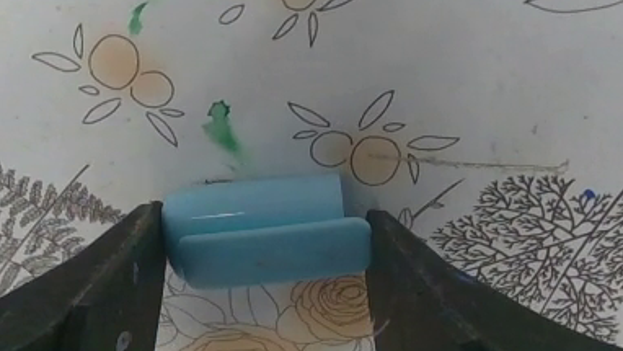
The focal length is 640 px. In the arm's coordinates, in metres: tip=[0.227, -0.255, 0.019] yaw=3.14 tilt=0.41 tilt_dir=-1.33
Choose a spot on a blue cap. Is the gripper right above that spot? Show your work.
Blue cap: at (281, 229)
Where the gripper would land: (265, 222)
Error right in the image ≈ 0.005 m
Error up in the image ≈ 0.008 m
Image right, in the arm's axes = (cos(yaw), sin(yaw)) = (cos(3.14), sin(3.14)) = (-1.000, 0.002)
Image up, in the arm's axes = (-sin(yaw), cos(yaw)) = (-0.002, -1.000)
Move = error right × image right + error up × image up = 0.005 × (-1.000, 0.002) + 0.008 × (-0.002, -1.000) = (-0.005, -0.008) m
Target = tip + move = (0.227, -0.255) + (-0.005, -0.008) = (0.222, -0.263) m
Length of the move = √((-0.005)² + (-0.008)²) = 0.009 m
Lined up (within 0.02 m)? 0.009 < 0.02, so yes
